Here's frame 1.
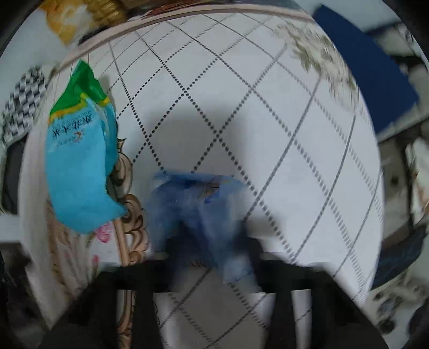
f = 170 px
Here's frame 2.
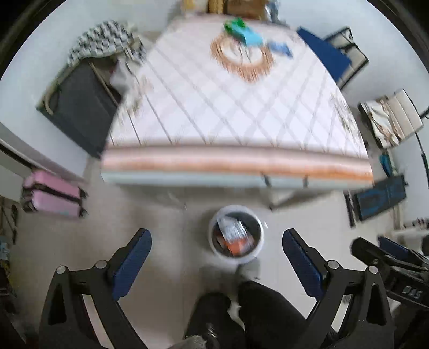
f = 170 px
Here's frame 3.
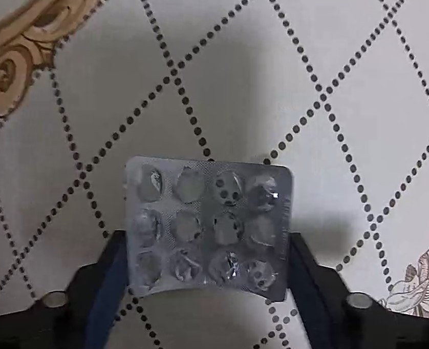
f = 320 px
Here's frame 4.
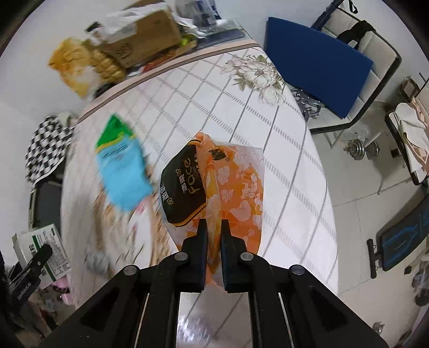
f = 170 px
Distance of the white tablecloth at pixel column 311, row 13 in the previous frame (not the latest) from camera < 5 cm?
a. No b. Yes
a
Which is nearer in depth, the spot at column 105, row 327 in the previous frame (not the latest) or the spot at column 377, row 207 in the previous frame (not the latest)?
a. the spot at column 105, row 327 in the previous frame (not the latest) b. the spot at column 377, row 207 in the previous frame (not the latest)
a
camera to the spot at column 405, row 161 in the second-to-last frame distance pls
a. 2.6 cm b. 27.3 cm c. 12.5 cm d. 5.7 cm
c
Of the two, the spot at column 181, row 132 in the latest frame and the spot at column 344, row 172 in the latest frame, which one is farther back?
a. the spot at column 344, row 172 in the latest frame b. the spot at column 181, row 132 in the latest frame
a
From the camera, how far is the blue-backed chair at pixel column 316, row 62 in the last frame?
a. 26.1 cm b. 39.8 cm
b
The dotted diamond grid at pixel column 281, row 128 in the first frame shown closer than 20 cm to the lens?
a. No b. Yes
b
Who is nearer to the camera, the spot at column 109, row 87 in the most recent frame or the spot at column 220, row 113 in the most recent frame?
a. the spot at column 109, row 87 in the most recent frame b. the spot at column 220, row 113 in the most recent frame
b
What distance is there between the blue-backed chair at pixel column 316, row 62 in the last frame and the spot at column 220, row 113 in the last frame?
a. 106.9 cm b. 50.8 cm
b
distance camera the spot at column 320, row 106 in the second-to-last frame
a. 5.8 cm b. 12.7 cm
b
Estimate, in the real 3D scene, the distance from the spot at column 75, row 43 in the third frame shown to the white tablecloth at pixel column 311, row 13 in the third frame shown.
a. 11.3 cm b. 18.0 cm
a
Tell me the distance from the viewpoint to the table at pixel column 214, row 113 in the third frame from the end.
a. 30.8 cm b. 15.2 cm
a
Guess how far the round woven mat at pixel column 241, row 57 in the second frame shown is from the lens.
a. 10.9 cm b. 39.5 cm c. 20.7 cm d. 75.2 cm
b
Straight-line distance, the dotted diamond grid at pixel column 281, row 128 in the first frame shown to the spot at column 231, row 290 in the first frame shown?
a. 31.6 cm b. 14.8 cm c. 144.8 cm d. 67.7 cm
b
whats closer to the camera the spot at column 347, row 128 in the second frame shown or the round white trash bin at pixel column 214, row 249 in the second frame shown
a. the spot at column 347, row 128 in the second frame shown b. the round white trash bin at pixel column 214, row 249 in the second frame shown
a
